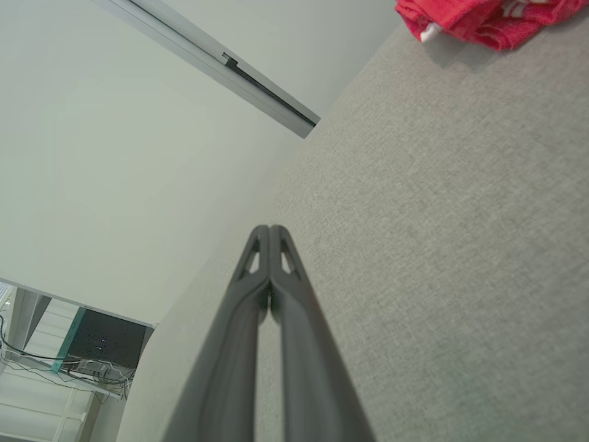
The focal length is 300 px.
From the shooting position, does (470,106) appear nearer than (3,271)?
Yes

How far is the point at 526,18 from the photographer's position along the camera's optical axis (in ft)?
0.599

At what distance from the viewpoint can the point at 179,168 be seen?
751mm

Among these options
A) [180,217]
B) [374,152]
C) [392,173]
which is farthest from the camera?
[180,217]

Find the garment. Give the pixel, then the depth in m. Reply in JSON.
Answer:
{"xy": [486, 18], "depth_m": 0.187}

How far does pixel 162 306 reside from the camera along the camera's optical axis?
1124 millimetres

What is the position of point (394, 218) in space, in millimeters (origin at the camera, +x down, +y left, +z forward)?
(-2, -69, 214)

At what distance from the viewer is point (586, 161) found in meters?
0.140

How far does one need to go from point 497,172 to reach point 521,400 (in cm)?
11.1

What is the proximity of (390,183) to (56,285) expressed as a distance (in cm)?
122.5

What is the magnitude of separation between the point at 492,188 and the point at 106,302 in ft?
4.184

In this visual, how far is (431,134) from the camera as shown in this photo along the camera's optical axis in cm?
22.0

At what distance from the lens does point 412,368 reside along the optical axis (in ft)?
0.536

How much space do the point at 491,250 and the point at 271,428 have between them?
0.192 metres

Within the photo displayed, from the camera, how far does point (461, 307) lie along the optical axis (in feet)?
0.516

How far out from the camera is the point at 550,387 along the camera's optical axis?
120mm

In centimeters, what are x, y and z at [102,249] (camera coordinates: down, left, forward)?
(9.0, 61.4, 90.8)

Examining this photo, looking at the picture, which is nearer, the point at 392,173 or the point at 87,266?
the point at 392,173
